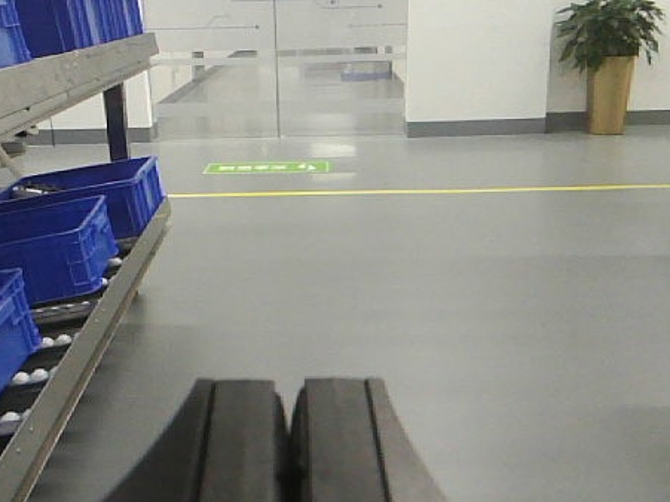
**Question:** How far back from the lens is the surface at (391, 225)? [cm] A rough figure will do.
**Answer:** It's about 319 cm away.

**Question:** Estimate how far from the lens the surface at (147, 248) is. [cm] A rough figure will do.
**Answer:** Roughly 204 cm from the viewpoint.

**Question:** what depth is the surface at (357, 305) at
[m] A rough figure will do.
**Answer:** Close to 2.41 m.

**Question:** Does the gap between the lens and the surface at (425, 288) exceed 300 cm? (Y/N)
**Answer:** N

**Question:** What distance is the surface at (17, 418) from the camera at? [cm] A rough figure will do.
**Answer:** About 117 cm.

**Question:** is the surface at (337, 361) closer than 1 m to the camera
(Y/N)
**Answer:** N

